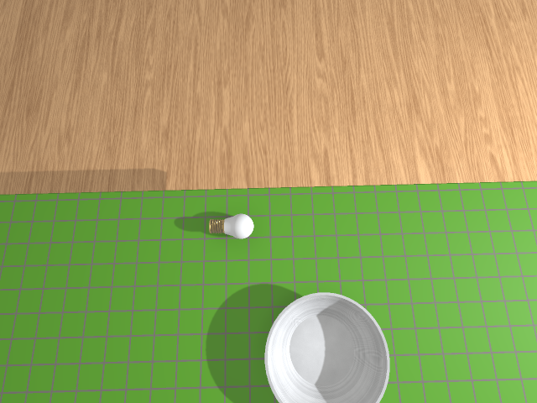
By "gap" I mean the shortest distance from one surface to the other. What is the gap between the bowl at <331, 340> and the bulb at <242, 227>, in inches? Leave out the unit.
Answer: 5.1
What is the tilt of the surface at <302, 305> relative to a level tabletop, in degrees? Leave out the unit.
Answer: 54
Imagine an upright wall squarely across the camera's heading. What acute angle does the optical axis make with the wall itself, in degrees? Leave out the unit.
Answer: 14
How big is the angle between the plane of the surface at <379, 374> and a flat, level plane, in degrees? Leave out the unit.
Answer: 57
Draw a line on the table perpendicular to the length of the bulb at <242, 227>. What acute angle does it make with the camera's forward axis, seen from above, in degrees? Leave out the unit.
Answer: 0
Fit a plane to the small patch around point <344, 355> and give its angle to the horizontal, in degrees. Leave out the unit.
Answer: 0
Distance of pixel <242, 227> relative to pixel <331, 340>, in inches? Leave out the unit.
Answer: 9.4
